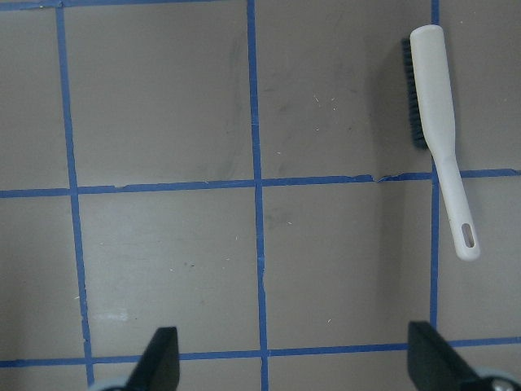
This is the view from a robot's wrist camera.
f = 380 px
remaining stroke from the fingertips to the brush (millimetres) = 302
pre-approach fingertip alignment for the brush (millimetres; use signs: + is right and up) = (185, 129)
